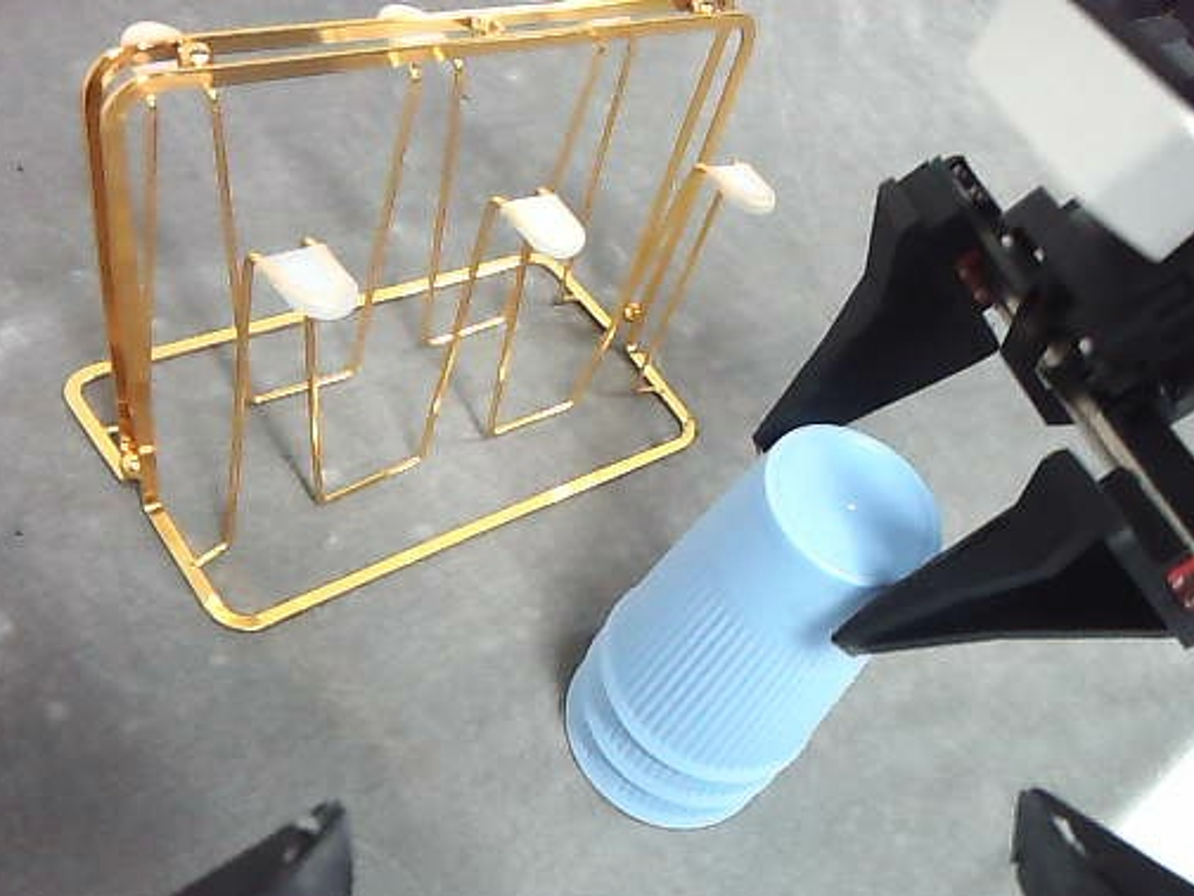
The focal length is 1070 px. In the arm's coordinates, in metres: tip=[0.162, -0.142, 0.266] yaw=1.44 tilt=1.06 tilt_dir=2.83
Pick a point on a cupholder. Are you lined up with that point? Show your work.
Cupholder: at (456, 536)
Where the gripper would land, going straight down: below the picture
Gap right in the picture ≈ -0.026 m
Gap up in the picture ≈ 0.233 m
Picture right, in the arm's axes = (cos(yaw), sin(yaw)) = (cos(1.44), sin(1.44)) = (0.130, 0.991)
Picture up, in the arm's axes = (-sin(yaw), cos(yaw)) = (-0.991, 0.130)
Move = gap right × picture right + gap up × picture up = -0.026 × (0.130, 0.991) + 0.233 × (-0.991, 0.130) = (-0.234, 0.005) m
Target = tip + move = (0.162, -0.142) + (-0.234, 0.005) = (-0.072, -0.137) m
Distance to move = √((-0.234)² + 0.005²) = 0.234 m
Lined up (within 0.02 m)? 0.234 ≥ 0.02, so no
